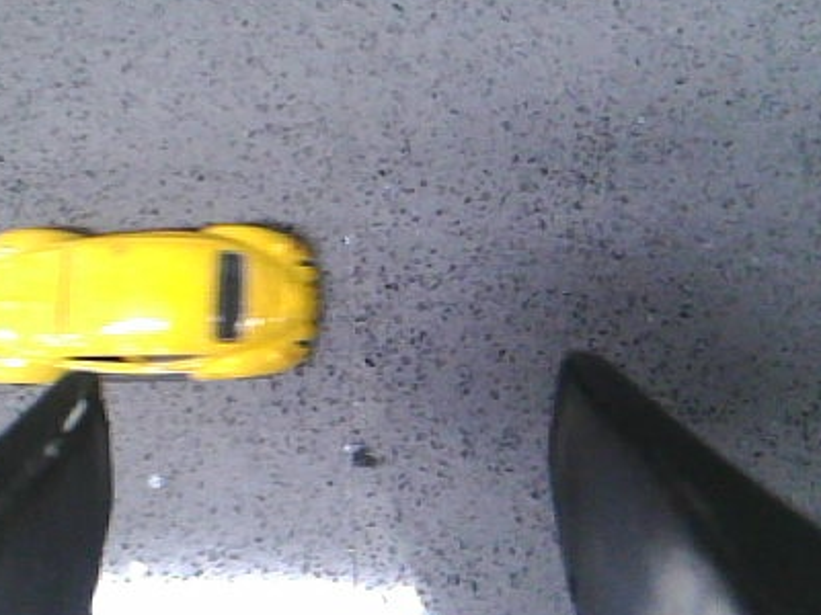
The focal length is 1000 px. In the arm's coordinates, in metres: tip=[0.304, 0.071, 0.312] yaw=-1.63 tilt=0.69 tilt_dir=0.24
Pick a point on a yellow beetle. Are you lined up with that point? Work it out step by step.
Yellow beetle: pixel (216, 300)
Where the gripper would land if lowered vertically: (498, 452)
Offset right in the image ≈ -0.073 m
Offset up in the image ≈ 0.044 m
Image right, in the arm's axes = (cos(yaw), sin(yaw)) = (cos(-1.63), sin(-1.63)) = (-0.059, -0.998)
Image up, in the arm's axes = (-sin(yaw), cos(yaw)) = (0.998, -0.059)
Move = offset right · image right + offset up · image up = -0.073 · (-0.059, -0.998) + 0.044 · (0.998, -0.059) = (0.048, 0.070) m
Goal = tip + move = (0.304, 0.071) + (0.048, 0.070) = (0.352, 0.141) m
Length of the move = √(0.048² + 0.070²) = 0.085 m
Lined up (within 0.02 m)? 0.085 ≥ 0.02, so no
